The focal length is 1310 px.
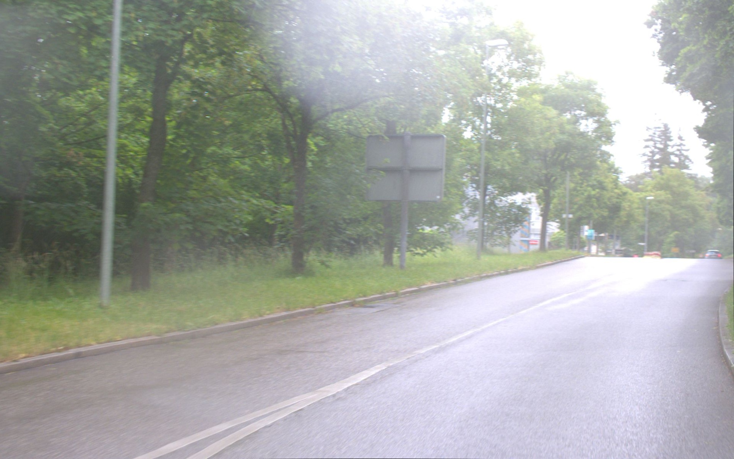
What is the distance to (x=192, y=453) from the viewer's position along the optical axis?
845 centimetres

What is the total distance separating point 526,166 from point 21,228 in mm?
31987

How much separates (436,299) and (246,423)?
60.7 ft

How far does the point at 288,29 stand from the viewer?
27.3 metres

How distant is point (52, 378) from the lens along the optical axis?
42.7ft

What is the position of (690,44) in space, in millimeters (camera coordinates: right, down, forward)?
(8947, -4914, 35991)

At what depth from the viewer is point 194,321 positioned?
1815cm

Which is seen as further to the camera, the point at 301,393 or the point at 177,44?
the point at 177,44

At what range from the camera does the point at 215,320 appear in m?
18.9

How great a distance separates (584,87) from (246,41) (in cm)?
4771

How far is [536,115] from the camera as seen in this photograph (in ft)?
212

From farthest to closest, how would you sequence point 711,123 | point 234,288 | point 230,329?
point 711,123
point 234,288
point 230,329

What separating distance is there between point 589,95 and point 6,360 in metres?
63.5

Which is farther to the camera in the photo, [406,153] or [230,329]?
[406,153]

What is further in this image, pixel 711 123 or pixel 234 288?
pixel 711 123

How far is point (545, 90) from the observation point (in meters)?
67.3

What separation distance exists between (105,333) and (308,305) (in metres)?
7.49

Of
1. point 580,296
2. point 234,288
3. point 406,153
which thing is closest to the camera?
point 234,288

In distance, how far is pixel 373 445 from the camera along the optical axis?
8808 mm

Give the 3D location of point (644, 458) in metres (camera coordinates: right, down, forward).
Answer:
(1.80, 1.49, 8.44)

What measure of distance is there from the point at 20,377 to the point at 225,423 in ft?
12.2

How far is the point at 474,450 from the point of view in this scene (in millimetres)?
8629

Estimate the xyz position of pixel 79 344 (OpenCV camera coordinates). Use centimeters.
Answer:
(-320, 133, 1470)
